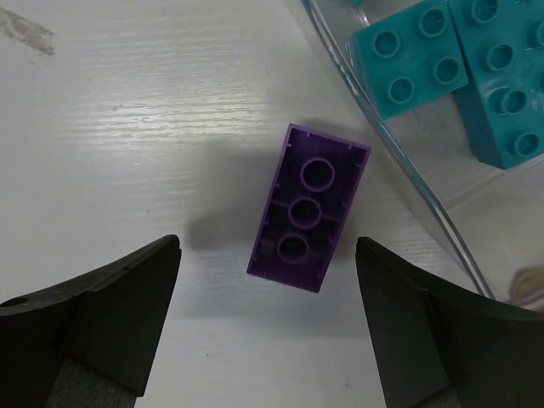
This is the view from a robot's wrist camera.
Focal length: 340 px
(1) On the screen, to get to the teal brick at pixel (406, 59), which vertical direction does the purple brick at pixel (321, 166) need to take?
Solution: up
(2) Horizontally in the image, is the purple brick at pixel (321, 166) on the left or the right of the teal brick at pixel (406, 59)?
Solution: left
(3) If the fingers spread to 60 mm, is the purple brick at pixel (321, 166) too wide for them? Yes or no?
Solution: no
